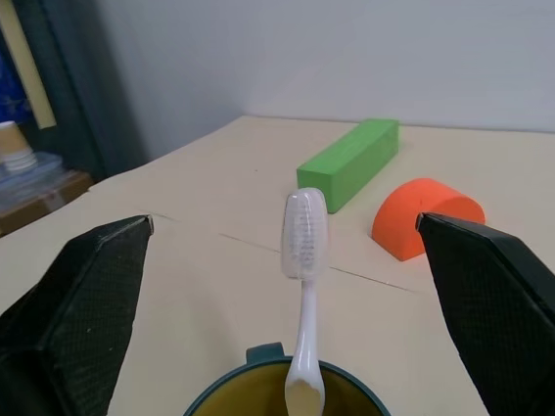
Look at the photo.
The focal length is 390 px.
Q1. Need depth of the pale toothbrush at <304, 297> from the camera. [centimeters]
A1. 16.5

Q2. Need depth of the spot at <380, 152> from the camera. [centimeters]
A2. 48.3

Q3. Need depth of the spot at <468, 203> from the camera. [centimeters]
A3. 31.9

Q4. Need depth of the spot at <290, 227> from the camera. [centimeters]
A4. 17.1

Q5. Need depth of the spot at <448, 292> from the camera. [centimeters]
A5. 8.6

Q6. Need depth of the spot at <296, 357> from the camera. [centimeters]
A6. 15.1

